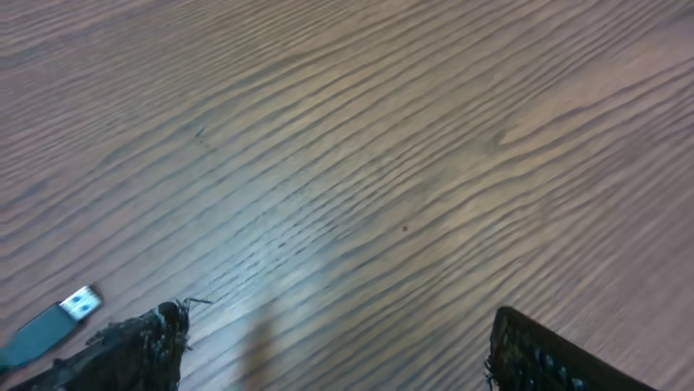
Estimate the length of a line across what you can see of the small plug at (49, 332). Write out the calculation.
True size: about 1.8 cm
Edges: (37, 315), (58, 344)
Size in pixels = sqrt((58 - 37)^2 + (344 - 315)^2) = 36 px
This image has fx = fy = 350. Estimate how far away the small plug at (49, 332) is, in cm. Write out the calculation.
Distance from the camera = focal length * true size / size in pixels = 350 * 1.8 / 36 = 17.5 cm
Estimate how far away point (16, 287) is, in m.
0.180
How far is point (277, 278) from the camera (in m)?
0.192
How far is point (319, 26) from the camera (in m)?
0.242
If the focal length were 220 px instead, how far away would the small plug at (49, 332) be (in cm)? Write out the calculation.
Distance from the camera = focal length * true size / size in pixels = 220 * 1.8 / 36 = 11.0 cm
